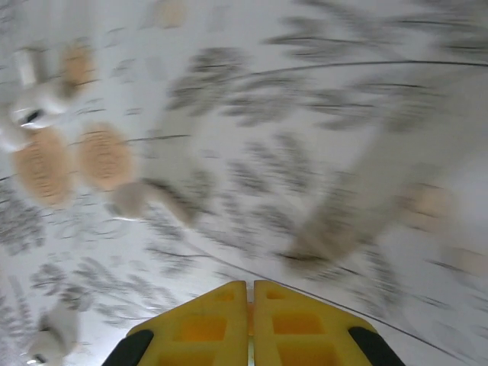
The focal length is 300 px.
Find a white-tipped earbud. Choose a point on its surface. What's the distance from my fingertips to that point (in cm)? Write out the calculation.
Where the fingertips would meet: pixel (250, 296), depth ≈ 9.3 cm
White-tipped earbud: pixel (130, 198), depth ≈ 10.9 cm
Forward = object depth - fingertip depth = 10.9 - 9.3 = 1.6 cm
Right of the fingertips ≈ -4.4 cm
Down from the fingertips ≈ -3.0 cm
Distance = √(forward² + right² + down²) = √(1.6² + (-4.4)² + (-3.0)²) = 5.6 cm
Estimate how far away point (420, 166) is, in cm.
8.1
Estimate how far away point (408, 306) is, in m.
0.091
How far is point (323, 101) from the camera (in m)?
0.087
